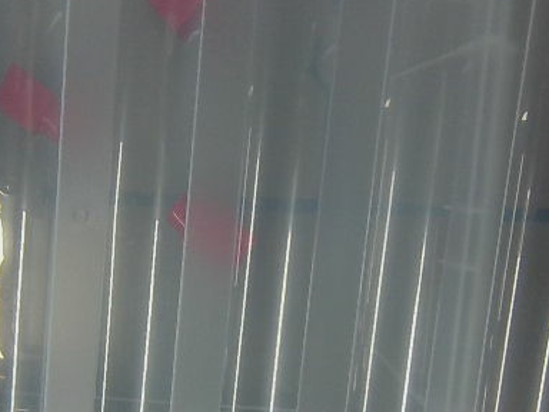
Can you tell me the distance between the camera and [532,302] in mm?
483

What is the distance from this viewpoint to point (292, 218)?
1.521 feet

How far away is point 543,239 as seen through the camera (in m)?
0.481

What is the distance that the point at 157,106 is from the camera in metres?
0.461

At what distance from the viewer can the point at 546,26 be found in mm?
471

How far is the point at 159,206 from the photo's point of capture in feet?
1.519

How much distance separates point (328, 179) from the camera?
46.3 centimetres

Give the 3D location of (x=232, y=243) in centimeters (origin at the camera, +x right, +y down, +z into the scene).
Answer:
(-3.0, 2.7, 46.5)

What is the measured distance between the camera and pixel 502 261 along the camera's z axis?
48.1 cm

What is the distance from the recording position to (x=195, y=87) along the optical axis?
1.507 ft
